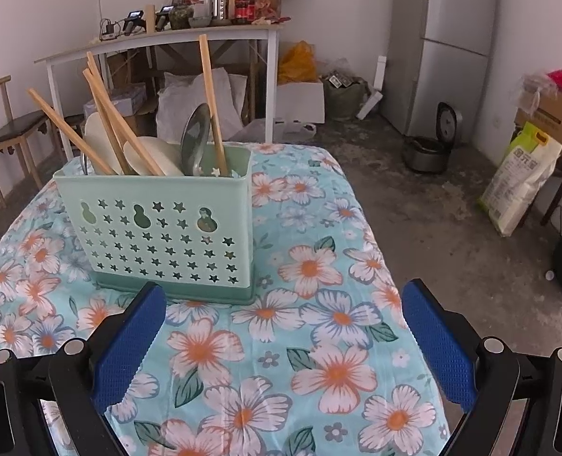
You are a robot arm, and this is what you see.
depth check: the spot at pixel (459, 100) beyond the floral tablecloth at (259, 373)? -> Yes.
camera to the spot at pixel (417, 371) distance pls
A rough figure will do. Spell it out. -> Two hundred twenty-six millimetres.
am i right that the spot at pixel (331, 10) is further from camera than the utensil caddy at (163, 225) -> Yes.
Which is more close to camera, the spot at pixel (380, 122) or the spot at pixel (213, 323)? -> The spot at pixel (213, 323).
What distance is the spot at pixel (147, 16) from the camera at? A rough figure will do. Spell it out. -> One thousand seventy-nine millimetres.
how far away is the spot at pixel (220, 11) from the camera in this shot
A rough figure will do. Spell it out. -> One thousand one hundred seventy-eight millimetres.
